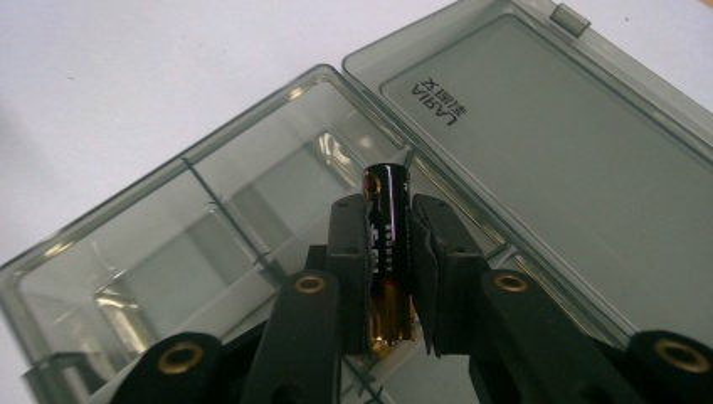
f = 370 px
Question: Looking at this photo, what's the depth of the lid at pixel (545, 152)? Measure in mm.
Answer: 178

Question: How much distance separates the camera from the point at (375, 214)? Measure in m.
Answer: 0.098

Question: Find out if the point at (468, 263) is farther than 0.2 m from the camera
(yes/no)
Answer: No.

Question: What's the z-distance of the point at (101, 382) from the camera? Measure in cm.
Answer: 11.8

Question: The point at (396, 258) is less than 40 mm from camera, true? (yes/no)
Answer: No.

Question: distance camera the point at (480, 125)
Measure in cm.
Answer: 18.3

